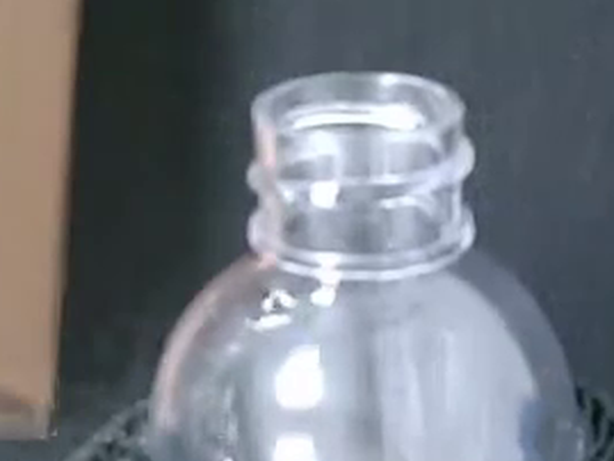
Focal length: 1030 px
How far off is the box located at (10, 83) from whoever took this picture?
5.9 inches

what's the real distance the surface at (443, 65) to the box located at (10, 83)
2.6 inches

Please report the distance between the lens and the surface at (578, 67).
6.5 inches

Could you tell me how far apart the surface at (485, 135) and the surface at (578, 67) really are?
0.7 inches

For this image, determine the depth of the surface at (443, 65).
6.6 inches

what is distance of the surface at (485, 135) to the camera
6.5 inches

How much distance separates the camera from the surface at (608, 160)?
6.4 inches

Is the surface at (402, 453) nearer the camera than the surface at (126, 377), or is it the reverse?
the surface at (402, 453)

